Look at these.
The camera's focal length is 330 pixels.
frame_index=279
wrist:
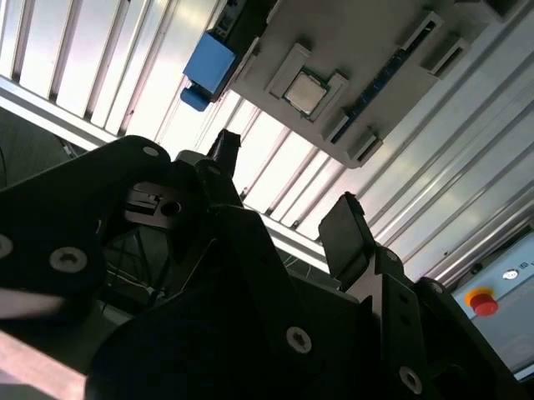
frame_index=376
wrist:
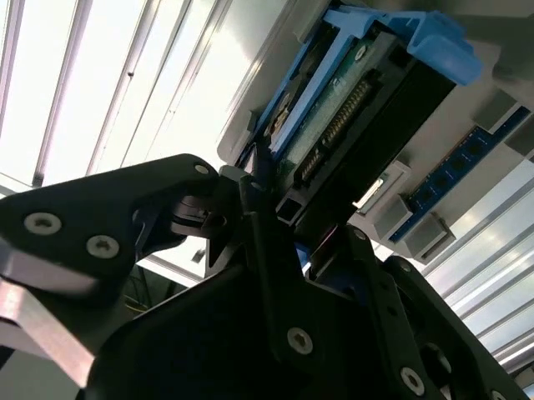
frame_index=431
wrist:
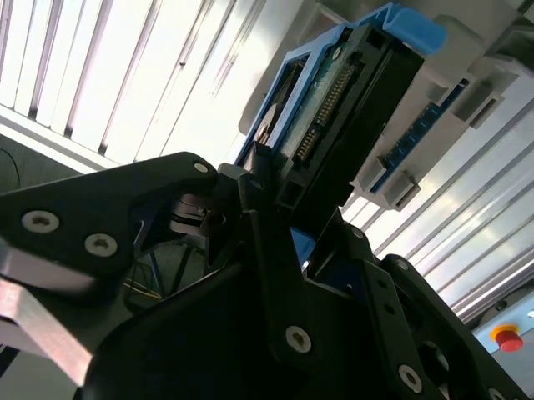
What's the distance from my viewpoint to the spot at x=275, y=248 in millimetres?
87 mm

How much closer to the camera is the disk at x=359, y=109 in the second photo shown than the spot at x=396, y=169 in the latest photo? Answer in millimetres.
243 mm

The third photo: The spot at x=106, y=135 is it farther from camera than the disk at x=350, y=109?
yes

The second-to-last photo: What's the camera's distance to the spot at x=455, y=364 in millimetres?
88 mm

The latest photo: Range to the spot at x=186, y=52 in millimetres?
320 mm

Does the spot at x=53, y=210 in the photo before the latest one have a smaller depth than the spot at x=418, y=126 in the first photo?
yes

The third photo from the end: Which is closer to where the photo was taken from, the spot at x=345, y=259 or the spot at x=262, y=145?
the spot at x=345, y=259

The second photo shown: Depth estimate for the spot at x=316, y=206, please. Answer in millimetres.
108 mm

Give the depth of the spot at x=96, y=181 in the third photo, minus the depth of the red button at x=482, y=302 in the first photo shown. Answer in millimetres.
-332 mm

